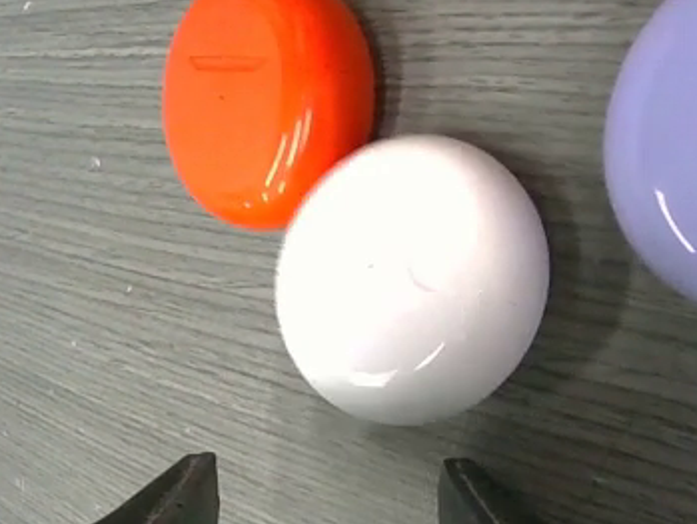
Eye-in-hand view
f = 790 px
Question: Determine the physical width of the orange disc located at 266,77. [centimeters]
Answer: 4.7

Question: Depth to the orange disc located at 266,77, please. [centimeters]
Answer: 13.9

